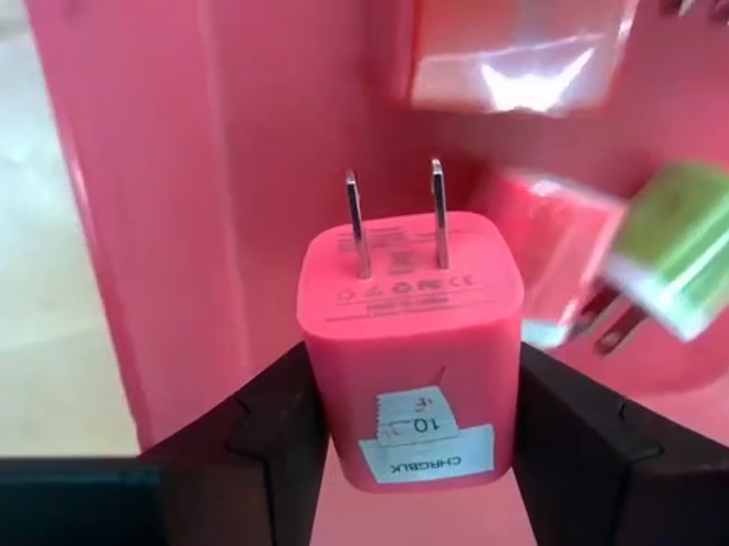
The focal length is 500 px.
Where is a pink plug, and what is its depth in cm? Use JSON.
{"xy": [411, 359], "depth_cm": 7.5}
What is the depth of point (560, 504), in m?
0.076
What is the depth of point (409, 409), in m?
0.080
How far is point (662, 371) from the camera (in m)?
0.164
